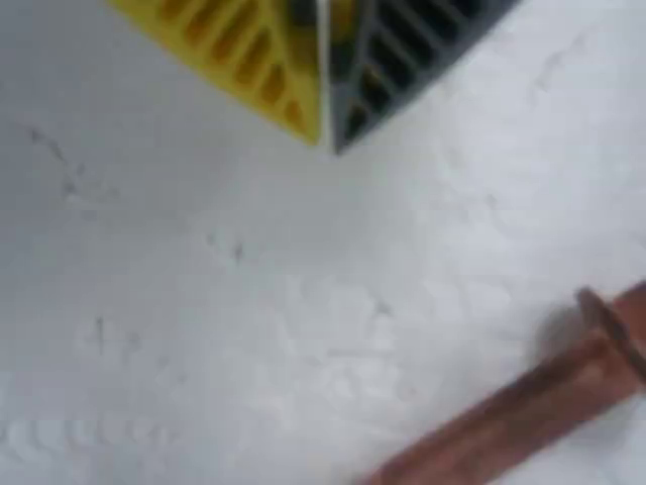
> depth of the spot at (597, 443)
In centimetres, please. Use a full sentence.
Measured from the camera, the spot at (597, 443) is 13.9 cm away.
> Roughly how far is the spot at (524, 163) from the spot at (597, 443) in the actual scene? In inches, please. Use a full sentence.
As the crow flies, the spot at (524, 163) to the spot at (597, 443) is 3.5 in.
